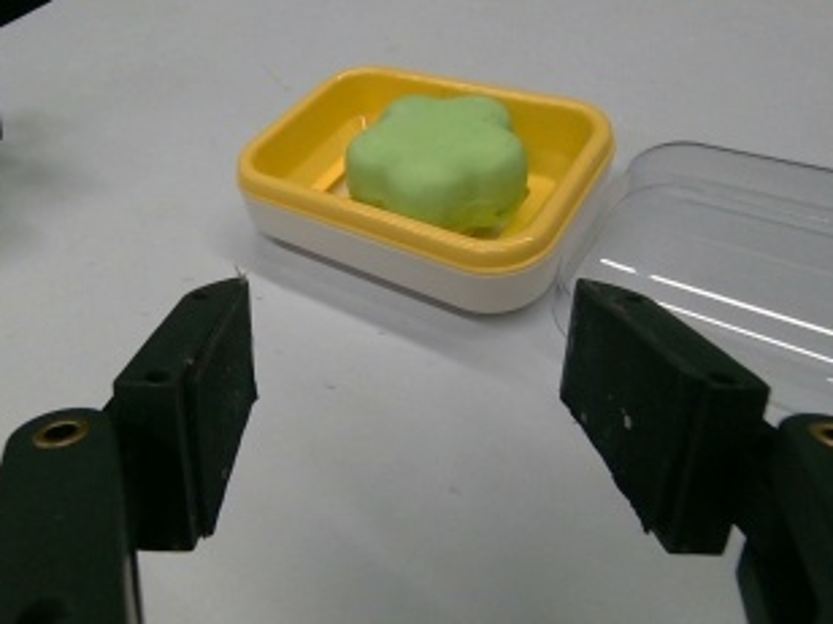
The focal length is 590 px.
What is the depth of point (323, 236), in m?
0.218
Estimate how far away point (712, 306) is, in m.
0.193
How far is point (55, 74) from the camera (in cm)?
41.8
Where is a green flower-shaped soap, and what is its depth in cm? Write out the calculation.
Pixel: (436, 160)
Edge pixels: (347, 163), (526, 163)
Apparent span = 526 - 347 = 179 px
Physical span ~ 6.2 cm
Depth = focal length * physical span / apparent span = 590 * 6.2 / 179 = 20.4 cm
